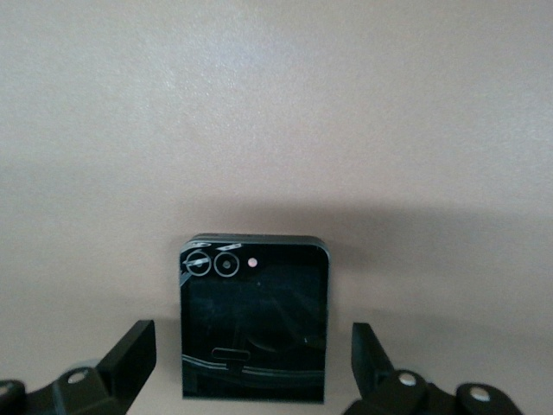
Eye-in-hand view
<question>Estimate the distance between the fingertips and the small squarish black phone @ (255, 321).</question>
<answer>8 millimetres</answer>
